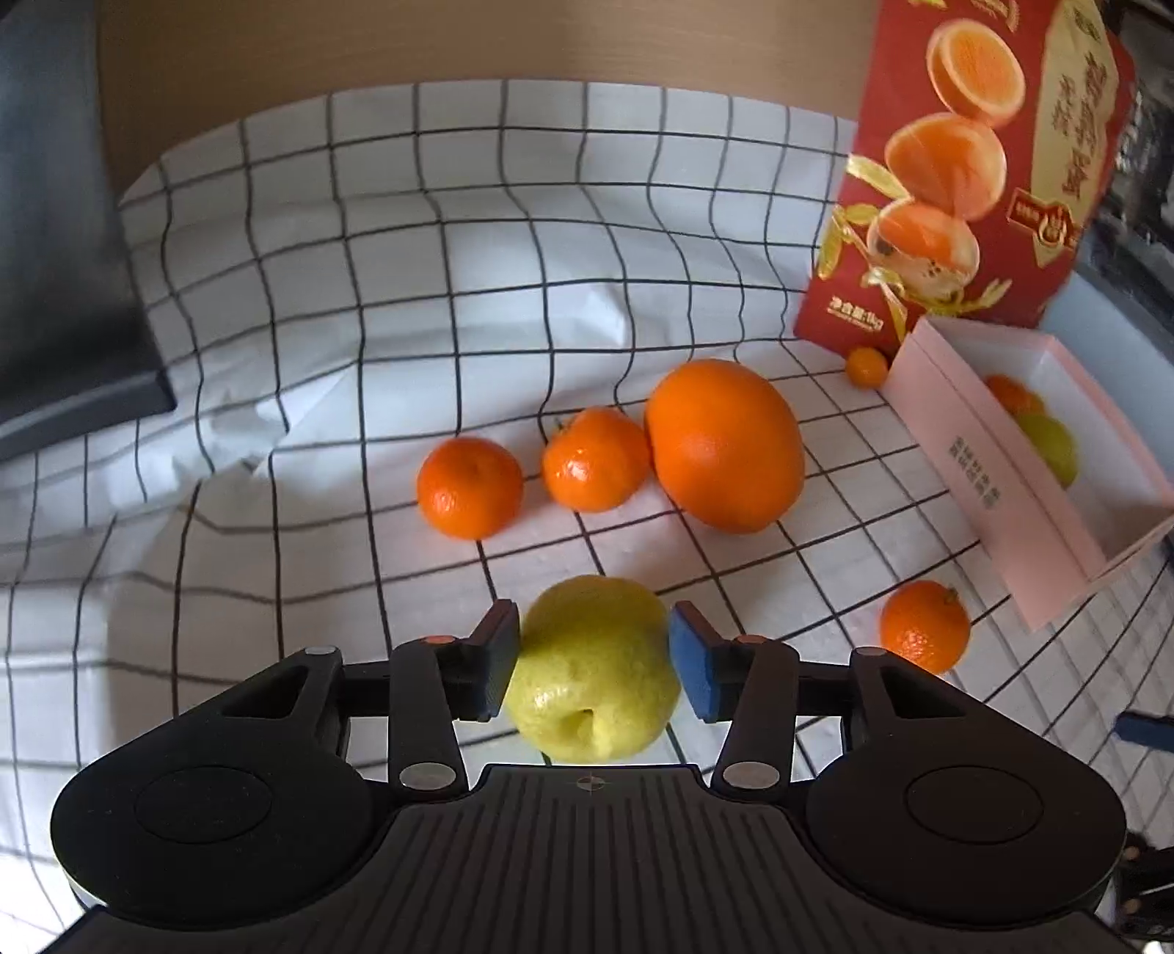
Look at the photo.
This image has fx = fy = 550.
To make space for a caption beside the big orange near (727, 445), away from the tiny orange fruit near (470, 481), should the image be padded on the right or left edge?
right

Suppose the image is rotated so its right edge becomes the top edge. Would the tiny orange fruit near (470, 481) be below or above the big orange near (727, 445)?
below

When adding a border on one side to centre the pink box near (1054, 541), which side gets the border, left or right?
right

